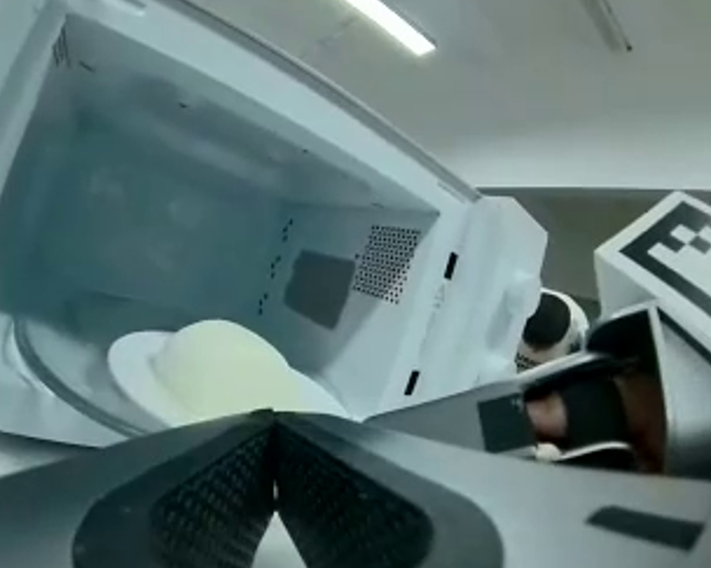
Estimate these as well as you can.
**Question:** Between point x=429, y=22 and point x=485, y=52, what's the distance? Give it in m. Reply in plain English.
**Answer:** Roughly 0.657 m.

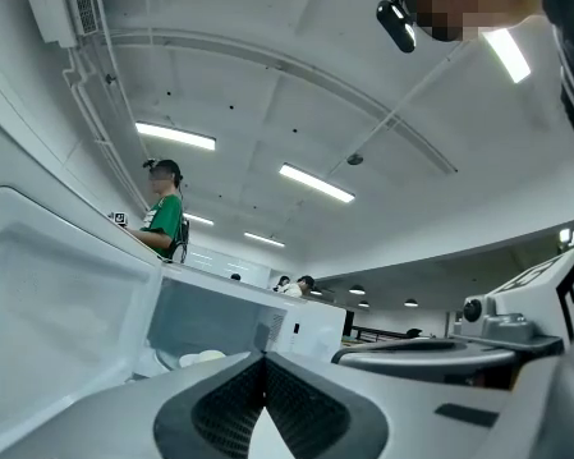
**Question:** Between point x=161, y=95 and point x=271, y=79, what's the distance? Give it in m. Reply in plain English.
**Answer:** Roughly 1.874 m.

